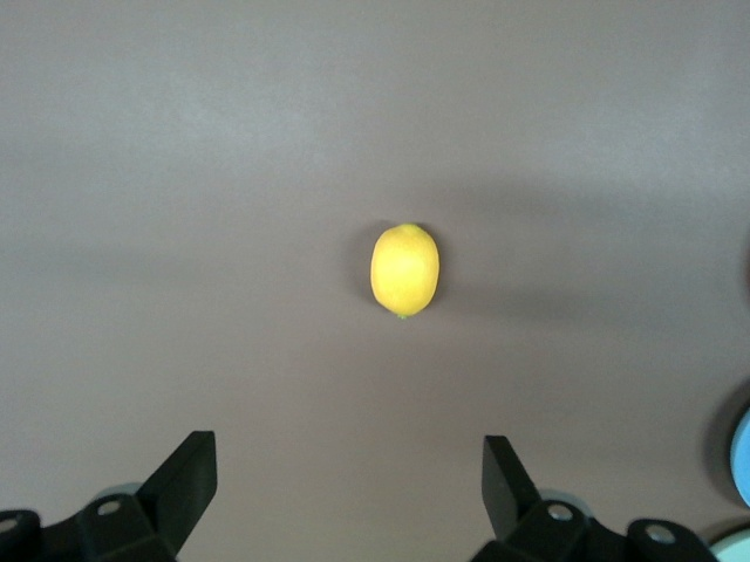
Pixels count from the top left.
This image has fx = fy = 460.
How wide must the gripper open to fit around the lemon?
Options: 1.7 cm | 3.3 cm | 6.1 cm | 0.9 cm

6.1 cm

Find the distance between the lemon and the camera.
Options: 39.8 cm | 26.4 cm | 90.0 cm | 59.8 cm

39.8 cm

